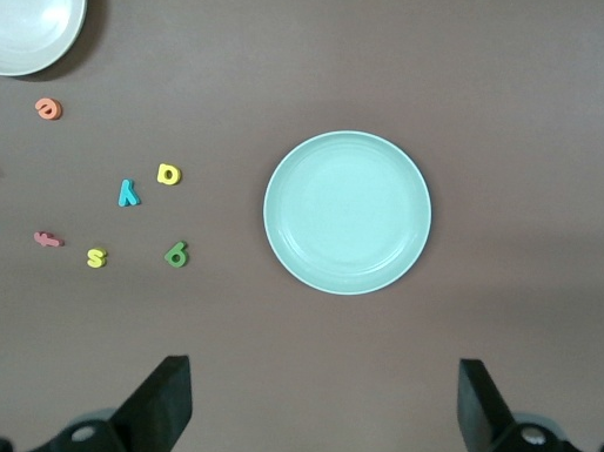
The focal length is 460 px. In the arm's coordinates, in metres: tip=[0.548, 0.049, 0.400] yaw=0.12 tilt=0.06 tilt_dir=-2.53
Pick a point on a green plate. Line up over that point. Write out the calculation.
Green plate: at (347, 213)
Going straight down, the gripper lands at: (364, 205)
Offset right in the image ~ -0.020 m
Offset up in the image ~ -0.010 m
Image right, in the arm's axes = (cos(yaw), sin(yaw)) = (cos(0.12), sin(0.12)) = (0.993, 0.120)
Image up, in the arm's axes = (-sin(yaw), cos(yaw)) = (-0.120, 0.993)
Move = offset right * image right + offset up * image up = -0.020 * (0.993, 0.120) + (-0.010) * (-0.120, 0.993) = (-0.019, -0.012) m
Target = tip + move = (0.548, 0.049) + (-0.019, -0.012) = (0.529, 0.037) m
Length of the move = sqrt((-0.019)**2 + (-0.012)**2) = 0.022 m
Lined up before the move (within 0.02 m)? 0.022 >= 0.02, so no
